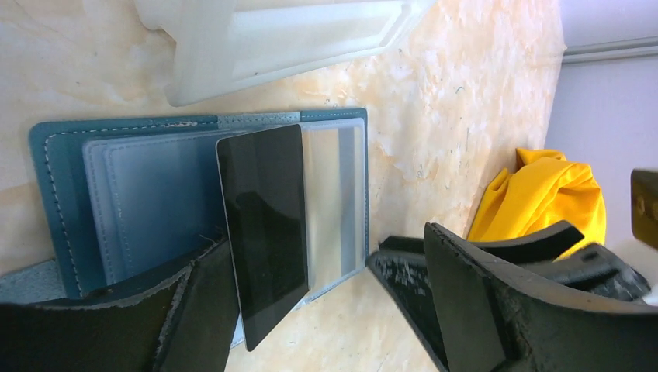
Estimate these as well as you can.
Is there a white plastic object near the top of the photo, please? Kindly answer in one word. Yes
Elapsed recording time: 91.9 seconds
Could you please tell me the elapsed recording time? The elapsed recording time is 91.9 seconds.
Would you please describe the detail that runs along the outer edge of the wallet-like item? A line of light-coloured stitching runs along its edge.
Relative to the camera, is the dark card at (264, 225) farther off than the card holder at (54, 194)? Yep.
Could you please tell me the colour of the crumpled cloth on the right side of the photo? Bright yellow
